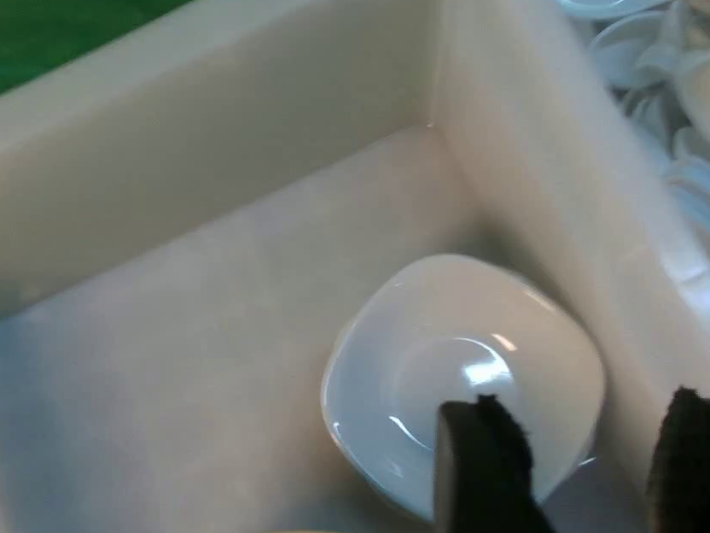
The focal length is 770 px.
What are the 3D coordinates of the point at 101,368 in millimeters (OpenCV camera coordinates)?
(-157, 64, 469)

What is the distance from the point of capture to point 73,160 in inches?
15.04

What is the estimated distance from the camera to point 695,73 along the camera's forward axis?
15.83 inches

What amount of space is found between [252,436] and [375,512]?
8.2cm

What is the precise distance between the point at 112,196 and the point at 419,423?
0.686 feet

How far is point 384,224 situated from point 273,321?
91 mm

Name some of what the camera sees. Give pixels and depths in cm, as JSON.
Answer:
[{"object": "top plate", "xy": [418, 358], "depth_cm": 41.2}]

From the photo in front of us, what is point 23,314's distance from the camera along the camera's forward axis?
483 millimetres

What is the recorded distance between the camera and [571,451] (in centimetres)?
38.5

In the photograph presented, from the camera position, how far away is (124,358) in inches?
18.48

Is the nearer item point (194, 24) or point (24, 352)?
point (194, 24)

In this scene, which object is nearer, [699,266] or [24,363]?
[699,266]

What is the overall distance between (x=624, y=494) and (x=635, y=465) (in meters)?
0.020

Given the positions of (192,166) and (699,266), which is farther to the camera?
(192,166)

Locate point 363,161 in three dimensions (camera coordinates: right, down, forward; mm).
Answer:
(5, -66, 490)

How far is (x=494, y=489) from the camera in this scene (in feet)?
0.301

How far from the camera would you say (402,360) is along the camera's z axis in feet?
1.351

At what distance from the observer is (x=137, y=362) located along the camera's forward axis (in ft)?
1.535
